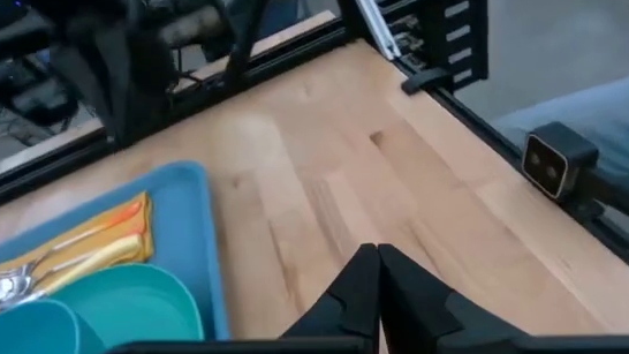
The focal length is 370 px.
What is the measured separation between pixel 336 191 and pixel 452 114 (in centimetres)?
15.5

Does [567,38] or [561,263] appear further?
[567,38]

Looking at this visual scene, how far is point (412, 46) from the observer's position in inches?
25.45

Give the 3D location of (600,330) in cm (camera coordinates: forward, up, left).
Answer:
(21.3, -9.4, -17.6)

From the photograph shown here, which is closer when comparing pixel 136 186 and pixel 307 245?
pixel 307 245

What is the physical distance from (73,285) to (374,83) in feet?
1.350

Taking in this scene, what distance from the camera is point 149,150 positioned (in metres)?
0.582

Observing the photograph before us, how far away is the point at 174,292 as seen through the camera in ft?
1.095

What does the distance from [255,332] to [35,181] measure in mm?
513

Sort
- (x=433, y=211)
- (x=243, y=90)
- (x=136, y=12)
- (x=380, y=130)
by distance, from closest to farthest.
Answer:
1. (x=136, y=12)
2. (x=433, y=211)
3. (x=380, y=130)
4. (x=243, y=90)

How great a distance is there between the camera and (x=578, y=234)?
259 millimetres

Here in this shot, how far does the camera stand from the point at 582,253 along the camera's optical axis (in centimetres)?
24.9

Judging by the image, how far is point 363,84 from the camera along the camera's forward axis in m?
0.508

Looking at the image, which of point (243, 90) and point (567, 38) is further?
point (567, 38)

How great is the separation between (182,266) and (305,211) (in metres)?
0.139

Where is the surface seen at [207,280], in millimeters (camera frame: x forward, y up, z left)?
(361, -100, 102)

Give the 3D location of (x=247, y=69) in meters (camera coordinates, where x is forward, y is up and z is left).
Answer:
(0.609, 0.171, 0.107)

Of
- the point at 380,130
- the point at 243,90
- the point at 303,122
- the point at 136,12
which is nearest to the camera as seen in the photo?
the point at 136,12

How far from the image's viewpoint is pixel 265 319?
0.305 m

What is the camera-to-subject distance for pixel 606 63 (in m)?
1.494

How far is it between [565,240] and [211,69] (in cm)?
62.0

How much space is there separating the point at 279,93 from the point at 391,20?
0.225 metres

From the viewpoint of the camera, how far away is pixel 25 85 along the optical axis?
297mm
